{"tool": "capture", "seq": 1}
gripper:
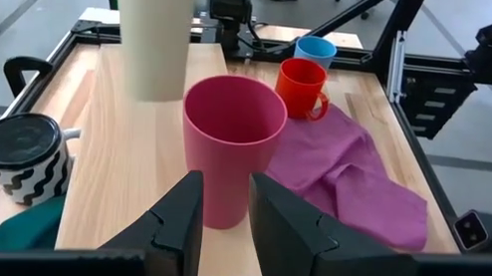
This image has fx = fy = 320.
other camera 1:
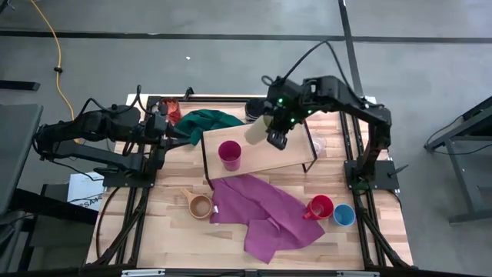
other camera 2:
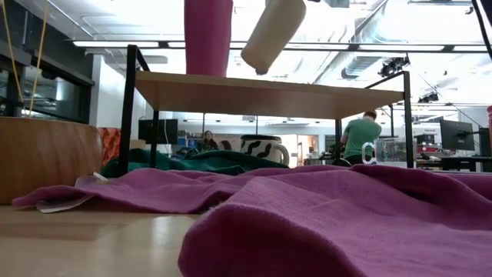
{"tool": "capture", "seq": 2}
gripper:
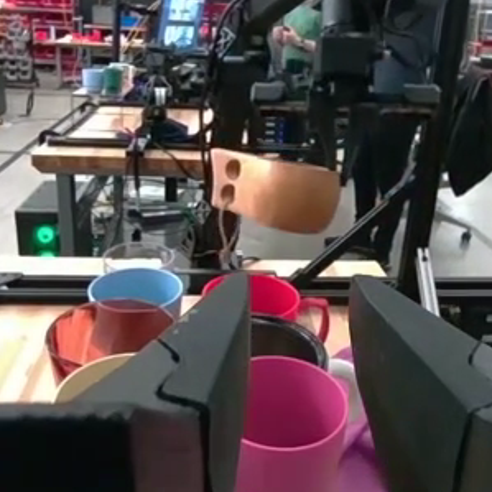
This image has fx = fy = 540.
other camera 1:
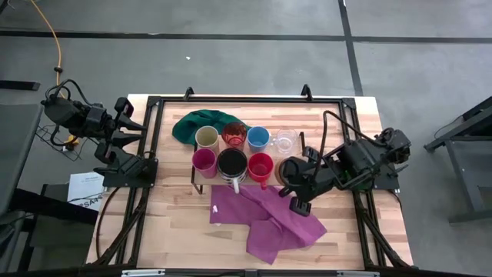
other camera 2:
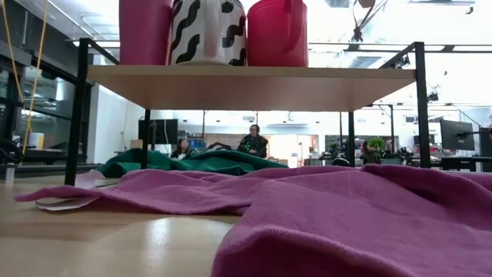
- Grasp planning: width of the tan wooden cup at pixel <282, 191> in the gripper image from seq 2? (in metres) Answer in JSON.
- {"estimate_m": 0.068}
